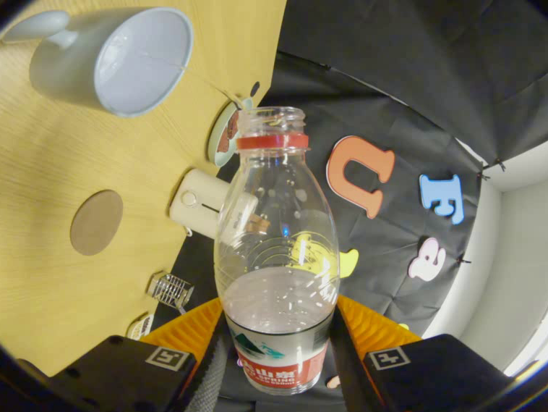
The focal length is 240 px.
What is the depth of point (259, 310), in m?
0.089
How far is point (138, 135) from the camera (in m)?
0.286
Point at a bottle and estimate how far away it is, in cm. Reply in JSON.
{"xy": [277, 271], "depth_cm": 8.8}
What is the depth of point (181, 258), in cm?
73.2
